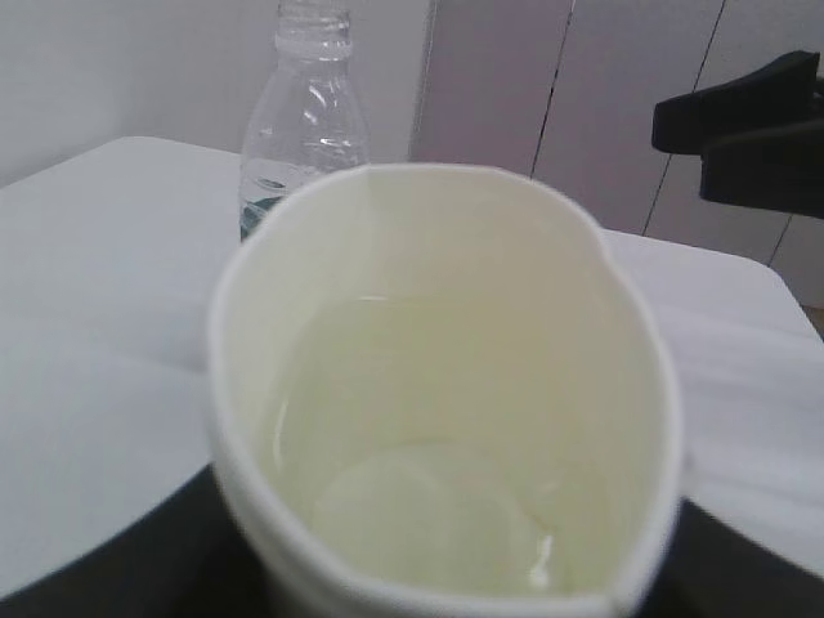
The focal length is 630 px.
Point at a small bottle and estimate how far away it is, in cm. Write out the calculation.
Position in the image: (307, 129)
Endpoints: (251, 119), (362, 119)
Size in the image = 362 - 251 = 111 px
Real size: about 4.7 cm
Depth = focal length * real size / size in the image = 630 * 4.7 / 111 = 26.7 cm
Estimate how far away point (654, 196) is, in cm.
191.5
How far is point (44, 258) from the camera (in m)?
0.384
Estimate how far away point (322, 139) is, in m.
0.266
